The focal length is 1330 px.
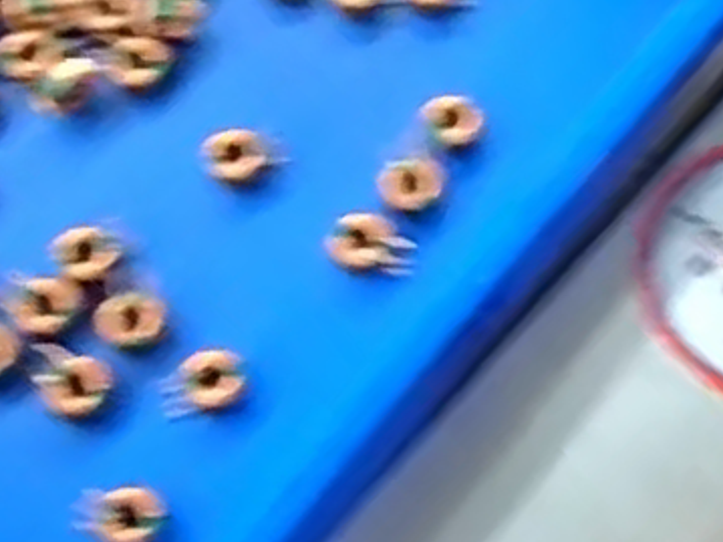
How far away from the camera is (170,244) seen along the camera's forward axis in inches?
19.30

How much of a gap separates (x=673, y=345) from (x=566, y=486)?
0.061 m

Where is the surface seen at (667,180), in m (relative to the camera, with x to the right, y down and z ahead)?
(0.108, -0.032, 0.461)

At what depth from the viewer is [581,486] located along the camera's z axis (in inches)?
16.63

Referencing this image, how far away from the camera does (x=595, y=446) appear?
0.428 m

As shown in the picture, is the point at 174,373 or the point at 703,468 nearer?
the point at 703,468

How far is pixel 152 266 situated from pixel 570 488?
0.559 feet

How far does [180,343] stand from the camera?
473 millimetres

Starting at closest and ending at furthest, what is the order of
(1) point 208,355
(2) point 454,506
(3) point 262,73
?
1. (2) point 454,506
2. (1) point 208,355
3. (3) point 262,73

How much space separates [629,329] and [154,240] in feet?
0.569

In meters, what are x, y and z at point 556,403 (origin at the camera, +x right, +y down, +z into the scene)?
(0.064, 0.044, 0.434)

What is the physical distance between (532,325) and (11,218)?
192mm

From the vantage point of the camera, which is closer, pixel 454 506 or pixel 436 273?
pixel 454 506

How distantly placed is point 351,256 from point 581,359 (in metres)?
0.093

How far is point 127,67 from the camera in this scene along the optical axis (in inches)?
20.04

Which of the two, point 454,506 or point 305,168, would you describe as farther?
point 305,168

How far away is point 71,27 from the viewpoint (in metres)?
0.512

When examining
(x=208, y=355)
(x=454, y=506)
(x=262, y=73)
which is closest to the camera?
(x=454, y=506)

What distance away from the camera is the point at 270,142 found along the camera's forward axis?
19.61 inches

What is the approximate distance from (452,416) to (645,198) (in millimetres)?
103

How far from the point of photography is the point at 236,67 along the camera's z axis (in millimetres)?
514

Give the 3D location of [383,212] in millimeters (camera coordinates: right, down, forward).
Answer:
(8, -21, 482)

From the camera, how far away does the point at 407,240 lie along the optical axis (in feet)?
1.571
